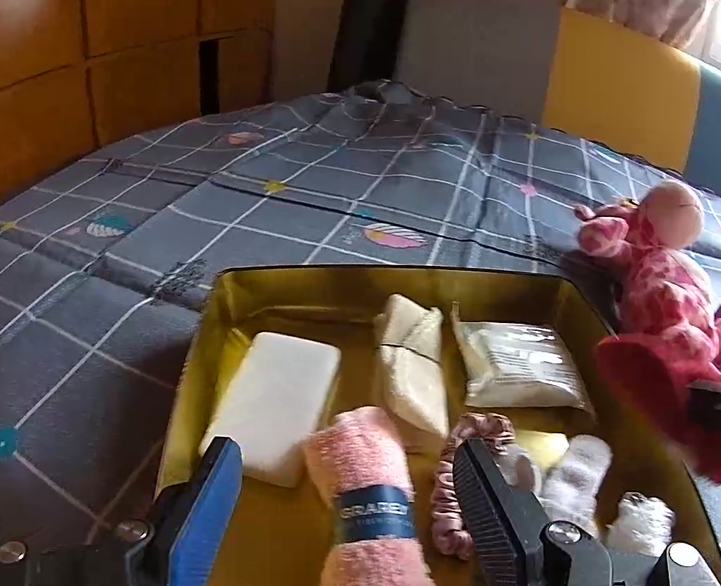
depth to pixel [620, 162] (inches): 29.2
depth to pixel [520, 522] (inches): 2.9
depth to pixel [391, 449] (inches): 8.3
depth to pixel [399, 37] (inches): 37.9
